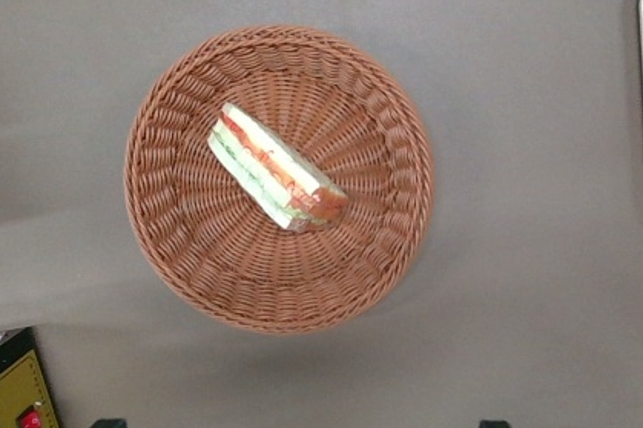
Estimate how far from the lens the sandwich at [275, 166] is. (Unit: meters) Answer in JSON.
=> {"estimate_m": 0.513}
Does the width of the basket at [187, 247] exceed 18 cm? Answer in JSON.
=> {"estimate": true}
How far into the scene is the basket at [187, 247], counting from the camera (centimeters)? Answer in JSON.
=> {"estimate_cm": 60.9}
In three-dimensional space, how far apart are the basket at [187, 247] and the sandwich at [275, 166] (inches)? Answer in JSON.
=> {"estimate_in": 6.2}
